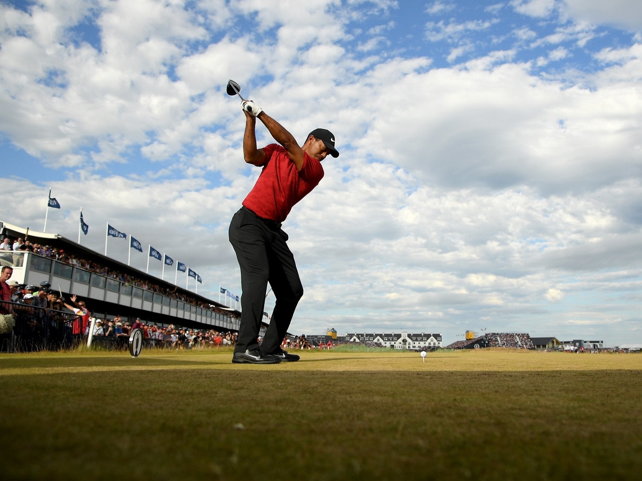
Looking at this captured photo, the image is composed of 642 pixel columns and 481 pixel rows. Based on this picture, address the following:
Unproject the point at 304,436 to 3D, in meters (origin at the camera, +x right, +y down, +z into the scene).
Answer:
(-0.05, 0.63, 1.65)

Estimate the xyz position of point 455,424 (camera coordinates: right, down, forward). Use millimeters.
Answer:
(501, 682, 1903)

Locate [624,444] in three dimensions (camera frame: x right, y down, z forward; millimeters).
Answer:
(933, 628, 1575)

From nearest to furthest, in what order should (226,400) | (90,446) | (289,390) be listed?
(90,446) → (226,400) → (289,390)

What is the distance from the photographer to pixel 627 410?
2.33m

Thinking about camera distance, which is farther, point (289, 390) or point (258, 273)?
point (258, 273)

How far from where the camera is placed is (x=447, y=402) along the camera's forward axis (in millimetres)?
2508

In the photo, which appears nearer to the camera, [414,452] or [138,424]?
[414,452]

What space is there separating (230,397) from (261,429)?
89cm

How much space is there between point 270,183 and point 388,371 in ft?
8.58

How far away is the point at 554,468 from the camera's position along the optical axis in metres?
1.29

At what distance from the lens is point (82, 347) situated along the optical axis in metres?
13.2

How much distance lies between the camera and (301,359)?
8531 millimetres

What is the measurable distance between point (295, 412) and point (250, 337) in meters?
3.84

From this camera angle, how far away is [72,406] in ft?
6.97

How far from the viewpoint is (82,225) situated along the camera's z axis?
134ft

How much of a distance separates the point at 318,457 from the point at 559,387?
2.56m

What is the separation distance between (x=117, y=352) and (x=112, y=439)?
14325mm

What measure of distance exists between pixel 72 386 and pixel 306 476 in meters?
2.16

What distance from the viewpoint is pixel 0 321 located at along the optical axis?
9328 mm

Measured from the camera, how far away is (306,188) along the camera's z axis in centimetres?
640

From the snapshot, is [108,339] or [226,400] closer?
[226,400]

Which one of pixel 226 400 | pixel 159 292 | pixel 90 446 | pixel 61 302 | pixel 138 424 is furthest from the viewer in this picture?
pixel 159 292
